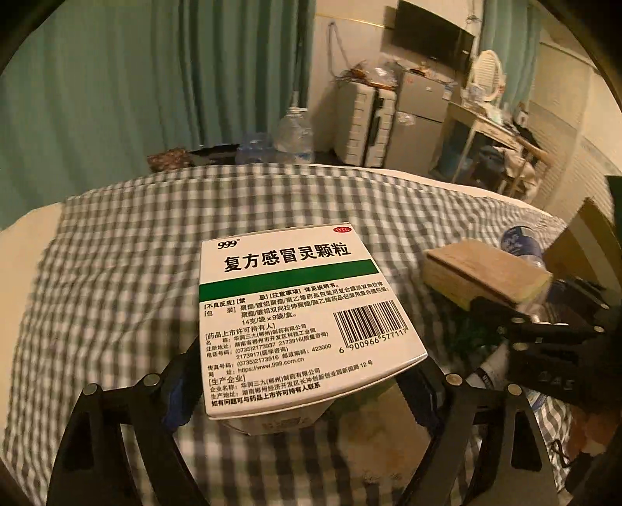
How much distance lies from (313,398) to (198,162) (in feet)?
5.445

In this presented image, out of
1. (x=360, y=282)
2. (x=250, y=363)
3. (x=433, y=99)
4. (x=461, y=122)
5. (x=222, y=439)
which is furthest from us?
(x=461, y=122)

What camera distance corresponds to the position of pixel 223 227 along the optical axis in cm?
22.0

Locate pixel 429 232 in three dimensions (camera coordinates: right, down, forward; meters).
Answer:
(0.142, -0.037, 0.241)

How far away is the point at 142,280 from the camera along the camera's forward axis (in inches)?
7.13

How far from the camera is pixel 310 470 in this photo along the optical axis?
109 millimetres

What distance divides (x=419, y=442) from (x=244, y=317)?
0.503ft

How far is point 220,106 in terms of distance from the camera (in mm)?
1417

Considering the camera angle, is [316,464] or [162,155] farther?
[162,155]

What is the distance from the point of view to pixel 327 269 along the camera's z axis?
99 mm

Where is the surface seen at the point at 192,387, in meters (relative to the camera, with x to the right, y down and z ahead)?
(-0.043, 0.048, 0.078)

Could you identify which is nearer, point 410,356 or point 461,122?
point 410,356

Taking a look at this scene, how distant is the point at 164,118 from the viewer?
3.690 feet

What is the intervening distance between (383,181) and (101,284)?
1.112 feet

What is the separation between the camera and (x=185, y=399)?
71 mm

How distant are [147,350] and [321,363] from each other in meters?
0.147

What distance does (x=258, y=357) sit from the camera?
0.072m

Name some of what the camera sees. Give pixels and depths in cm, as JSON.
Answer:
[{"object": "white medicine box", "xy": [303, 311], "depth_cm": 8.4}, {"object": "checked bedcover", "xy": [136, 253], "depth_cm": 19.6}]
